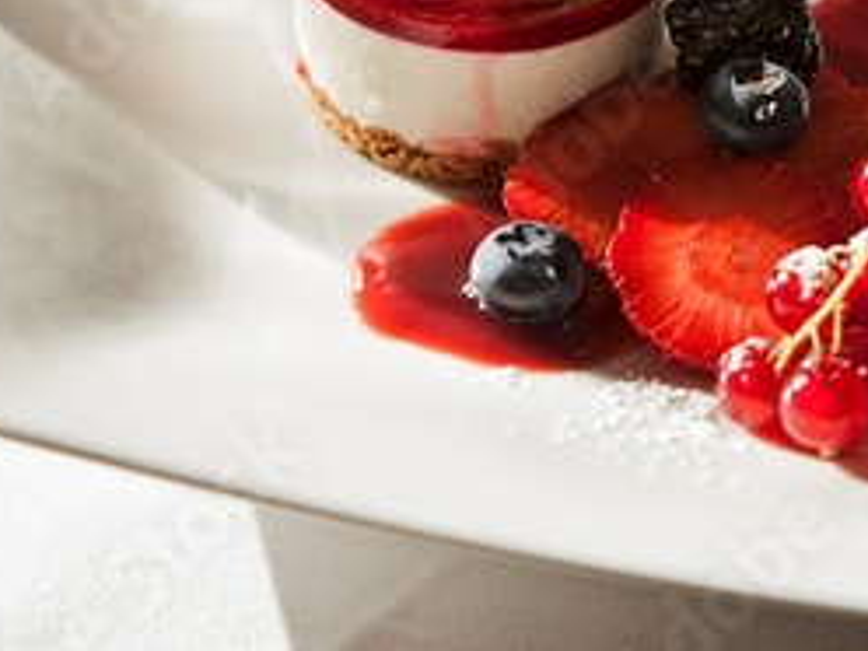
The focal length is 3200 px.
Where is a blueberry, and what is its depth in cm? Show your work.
Pixel: (526, 271)
Edges: (470, 271), (586, 271)
Span in pixels = 586 - 470 = 116 px
Real span ≈ 1.5 cm
Depth = focal length · real span / span in pixels = 3200 · 1.5 / 116 = 41.4 cm
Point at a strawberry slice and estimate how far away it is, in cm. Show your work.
Pixel: (712, 250)
Edges: (635, 327), (792, 169)
Span in pixels = √((792 - 635)² + (327 - 169)²) = 223 px
Real span ≈ 3.0 cm
Depth = focal length · real span / span in pixels = 3200 · 3.0 / 223 = 43.0 cm
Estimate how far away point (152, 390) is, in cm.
39.0
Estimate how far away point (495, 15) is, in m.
0.46
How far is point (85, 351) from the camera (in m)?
0.40
